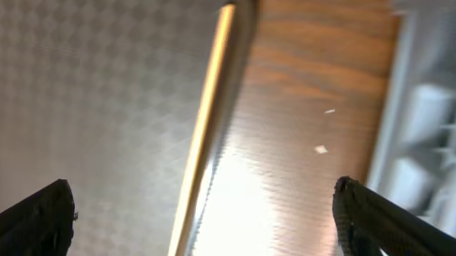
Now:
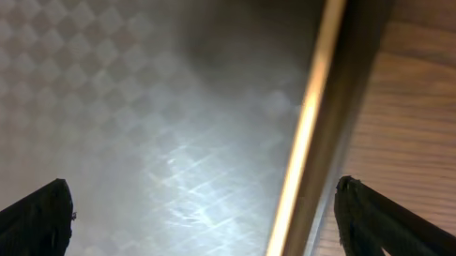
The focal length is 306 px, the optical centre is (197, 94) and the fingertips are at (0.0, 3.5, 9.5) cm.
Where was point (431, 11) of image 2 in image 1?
[281, 40]
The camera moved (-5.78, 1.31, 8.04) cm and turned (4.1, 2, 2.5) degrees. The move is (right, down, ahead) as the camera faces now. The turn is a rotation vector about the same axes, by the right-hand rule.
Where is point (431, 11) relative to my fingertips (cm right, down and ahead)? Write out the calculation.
Match in image 1: (281, 40)
Lens distortion: small
Without the rotation = (281, 40) rotated by (-4.1, -2, -2.5) degrees = (267, 59)
Disparity in x = 267 - 431 = -164 px
Pixels from centre = 267 - 197 = 70 px
Depth = (focal length * move right - pixels from centre * move ahead) / disparity = (306 * (-5.78) - 70 * 8.04) / (-164) = (-1768.68 - 562.8) / (-164) = -2331.48 / (-164) = 14.2 cm
Right of the camera = (x - centre x) * depth / focal length = (431 - 197) * 14.2 / 306 = 10.9 cm
Down from the camera = (y - centre y) * depth / focal length = (11 - 94) * 14.2 / 306 = -3.9 cm
Offset = (right, down, depth) - fingertips = (10.9, -3.9, 14.2) - (0.0, 3.5, 9.5) = (10.9, -7.4, 4.7) cm
If I closed now, would that point be between the fingertips? no
